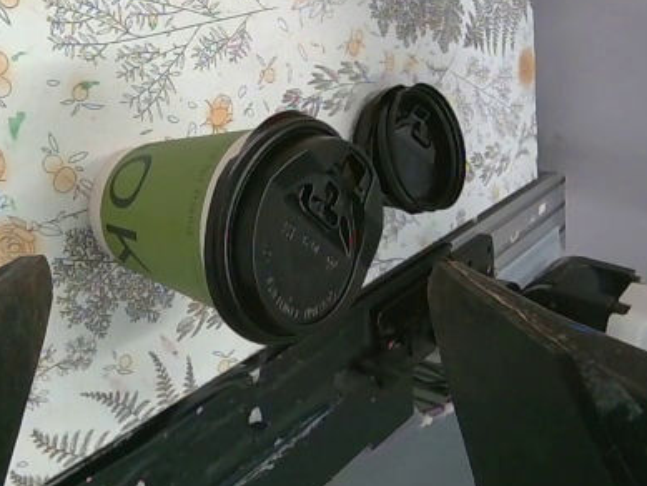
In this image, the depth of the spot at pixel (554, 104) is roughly 76.2 cm.
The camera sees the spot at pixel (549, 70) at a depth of 75.2 cm.
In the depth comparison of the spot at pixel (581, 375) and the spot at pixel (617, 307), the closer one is the spot at pixel (581, 375).
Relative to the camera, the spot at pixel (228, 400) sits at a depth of 40.5 cm.
